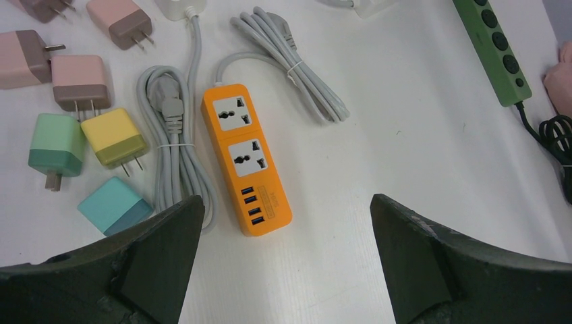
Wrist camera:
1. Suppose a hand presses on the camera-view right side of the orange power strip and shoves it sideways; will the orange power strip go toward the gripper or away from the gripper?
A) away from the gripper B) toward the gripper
A
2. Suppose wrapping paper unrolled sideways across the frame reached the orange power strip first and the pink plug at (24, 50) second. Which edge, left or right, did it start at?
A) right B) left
A
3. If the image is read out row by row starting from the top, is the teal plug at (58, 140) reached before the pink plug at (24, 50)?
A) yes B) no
B
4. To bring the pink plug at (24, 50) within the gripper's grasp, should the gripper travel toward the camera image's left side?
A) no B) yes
B
